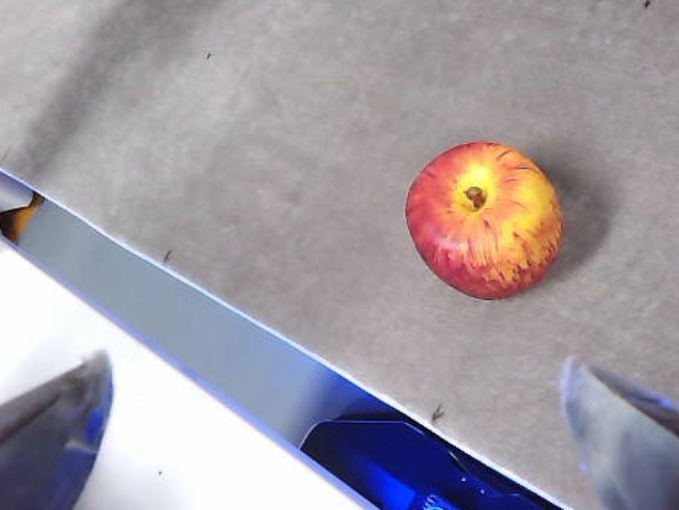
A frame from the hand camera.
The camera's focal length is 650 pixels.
Compute the depth of the surface at (458, 281) in camera coordinates.
(A) 30.6 centimetres (B) 47.1 centimetres
(A)
Estimate how far from the lens the apple at (484, 220) is.
(A) 61.2 centimetres (B) 28.9 centimetres (C) 129.6 centimetres
(B)
Tell which is farther away: the surface at (673, 297) or the surface at (574, 22).
(A) the surface at (574, 22) (B) the surface at (673, 297)
(A)
